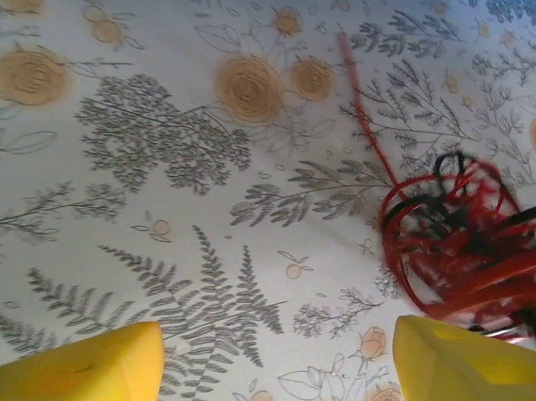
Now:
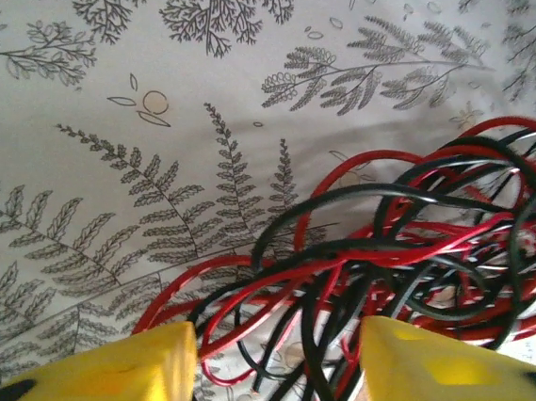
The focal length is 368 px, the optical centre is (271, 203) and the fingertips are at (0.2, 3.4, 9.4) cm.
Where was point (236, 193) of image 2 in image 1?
[214, 284]
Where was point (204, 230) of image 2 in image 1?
[192, 310]
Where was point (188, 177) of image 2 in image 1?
[182, 274]
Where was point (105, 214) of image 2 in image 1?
[127, 301]
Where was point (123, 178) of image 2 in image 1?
[140, 277]
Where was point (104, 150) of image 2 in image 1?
[128, 259]
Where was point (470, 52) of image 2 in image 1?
[376, 176]
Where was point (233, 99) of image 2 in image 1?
[211, 221]
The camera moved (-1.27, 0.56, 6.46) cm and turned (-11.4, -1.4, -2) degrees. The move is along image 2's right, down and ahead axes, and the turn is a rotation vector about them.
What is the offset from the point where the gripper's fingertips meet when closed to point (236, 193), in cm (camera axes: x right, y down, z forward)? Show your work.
Same point in image 1: (214, 284)
Lens distortion: small
Corrected for the turn = (214, 284) rotated by (11.4, 1.4, 2) degrees = (223, 208)
Shift in y = 208 − 193 = 15 px
Pixels from centre = 208 − 203 = 5 px
Depth = (focal length × move down − pixels from centre × move ahead) ÷ shift = (368 × 0.56 − 5 × 6.46) ÷ 15 = (206.08 − 32.3) ÷ 15 = 173.78 ÷ 15 = 11.6 cm
Right of the camera = (x − centre x) × depth ÷ focal length = (236 − 271) × 11.6 ÷ 368 = -1.1 cm
Down from the camera = (y − centre y) × depth ÷ focal length = (193 − 203) × 11.6 ÷ 368 = -0.3 cm
Offset = (right, down, depth) − fingertips = (-1.1, -0.3, 11.6) − (0.2, 3.4, 9.4) = (-1.3, -3.7, 2.2) cm
If I closed now, would that point be between the fingertips? no
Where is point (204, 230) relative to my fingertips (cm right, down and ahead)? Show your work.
Same point in image 1: (192, 310)
Lens distortion: small
Corrected for the turn = (192, 310) rotated by (11.4, 1.4, 2) degrees = (202, 231)
Shift in x = 202 − 204 = -2 px, too small to triangulate
Depth ≈ 12.0 cm
Right of the camera = (x − centre x) × depth ÷ focal length = (204 − 271) × 12.0 ÷ 368 = -2.2 cm
Down from the camera = (y − centre y) × depth ÷ focal length = (230 − 203) × 12.0 ÷ 368 = 0.9 cm
Offset = (right, down, depth) − fingertips = (-2.2, 0.9, 12.0) − (0.2, 3.4, 9.4) = (-2.4, -2.5, 2.6) cm
If I closed now, would that point be between the fingertips? no
